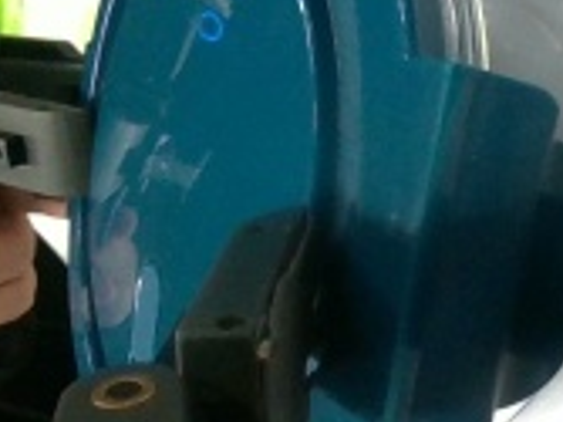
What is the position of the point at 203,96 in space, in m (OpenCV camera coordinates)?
(-0.014, -0.021, 0.137)

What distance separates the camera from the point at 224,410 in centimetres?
7.0

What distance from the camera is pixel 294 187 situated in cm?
9.8

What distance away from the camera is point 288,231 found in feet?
0.289

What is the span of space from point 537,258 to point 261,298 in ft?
0.129

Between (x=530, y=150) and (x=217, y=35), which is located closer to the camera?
(x=530, y=150)

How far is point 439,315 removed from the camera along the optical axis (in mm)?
78

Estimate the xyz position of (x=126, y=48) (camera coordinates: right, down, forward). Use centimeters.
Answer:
(-3.7, -3.9, 18.5)

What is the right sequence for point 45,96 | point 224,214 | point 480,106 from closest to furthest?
point 480,106
point 224,214
point 45,96

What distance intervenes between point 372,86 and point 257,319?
3.2 centimetres

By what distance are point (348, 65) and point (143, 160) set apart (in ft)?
0.306

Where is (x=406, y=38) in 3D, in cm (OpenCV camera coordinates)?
(1.4, -1.9, 8.1)

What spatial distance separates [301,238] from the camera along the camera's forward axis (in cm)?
8.8

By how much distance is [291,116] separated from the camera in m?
0.099

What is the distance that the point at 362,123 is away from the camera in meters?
0.087

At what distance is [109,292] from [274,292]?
125mm

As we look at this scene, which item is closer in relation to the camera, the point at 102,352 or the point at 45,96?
the point at 102,352

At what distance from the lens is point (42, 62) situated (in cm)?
27.1

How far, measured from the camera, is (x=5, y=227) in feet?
0.935

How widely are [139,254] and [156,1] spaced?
5.7 centimetres

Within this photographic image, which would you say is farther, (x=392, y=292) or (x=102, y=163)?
(x=102, y=163)

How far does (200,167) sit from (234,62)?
2.5cm

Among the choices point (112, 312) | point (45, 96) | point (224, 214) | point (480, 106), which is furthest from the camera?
point (45, 96)
